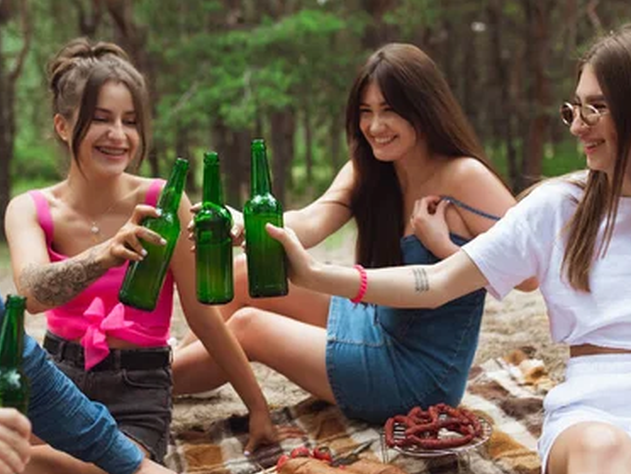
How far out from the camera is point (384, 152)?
3.46 metres

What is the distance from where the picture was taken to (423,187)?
11.7 feet

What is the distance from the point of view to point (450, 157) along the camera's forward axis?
3.51 metres

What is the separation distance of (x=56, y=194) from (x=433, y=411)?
5.67ft

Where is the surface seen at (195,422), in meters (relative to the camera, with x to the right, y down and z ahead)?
(-0.57, 0.89, 4.06)

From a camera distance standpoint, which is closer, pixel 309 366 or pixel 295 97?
pixel 309 366

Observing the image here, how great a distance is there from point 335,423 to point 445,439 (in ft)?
2.91

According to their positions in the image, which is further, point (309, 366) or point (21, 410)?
point (309, 366)

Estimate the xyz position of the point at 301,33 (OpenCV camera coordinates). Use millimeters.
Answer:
(-183, -2569, 10715)

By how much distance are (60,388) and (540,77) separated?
40.2 ft

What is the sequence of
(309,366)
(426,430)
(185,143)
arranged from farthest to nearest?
(185,143) → (309,366) → (426,430)

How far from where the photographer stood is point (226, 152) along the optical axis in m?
13.5

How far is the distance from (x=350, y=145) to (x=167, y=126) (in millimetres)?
7755

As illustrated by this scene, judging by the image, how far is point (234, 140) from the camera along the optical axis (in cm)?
1428

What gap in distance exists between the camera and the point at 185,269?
338 centimetres

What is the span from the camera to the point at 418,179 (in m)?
3.58

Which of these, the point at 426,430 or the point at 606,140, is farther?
the point at 426,430

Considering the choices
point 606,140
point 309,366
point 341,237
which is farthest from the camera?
point 341,237

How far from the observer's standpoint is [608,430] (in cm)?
234

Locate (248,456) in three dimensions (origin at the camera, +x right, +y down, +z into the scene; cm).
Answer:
(-28, 92, 356)

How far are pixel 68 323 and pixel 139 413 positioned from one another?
1.49 feet

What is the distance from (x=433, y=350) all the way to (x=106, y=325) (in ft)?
4.32

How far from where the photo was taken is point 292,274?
9.15 ft
